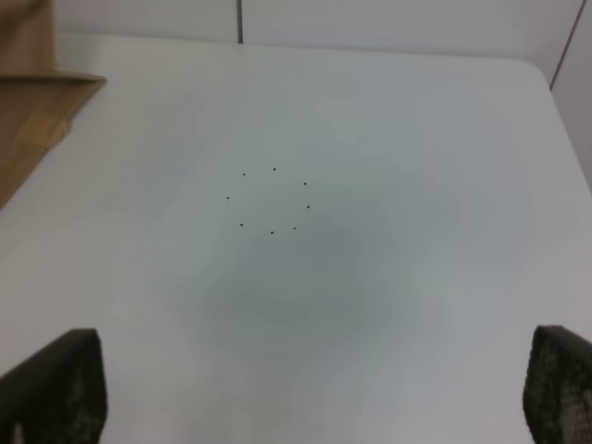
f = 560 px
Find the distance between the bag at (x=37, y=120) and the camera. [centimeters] I'd say 59.0 centimeters.
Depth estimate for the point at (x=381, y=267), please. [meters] Roughly 0.479 meters from the viewpoint.
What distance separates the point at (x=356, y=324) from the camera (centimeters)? Its depth is about 44.0 centimeters.
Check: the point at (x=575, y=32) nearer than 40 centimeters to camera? No.
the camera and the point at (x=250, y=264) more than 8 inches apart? Yes.
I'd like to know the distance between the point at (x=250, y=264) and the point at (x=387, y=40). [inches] Best guess: 15.3 inches.
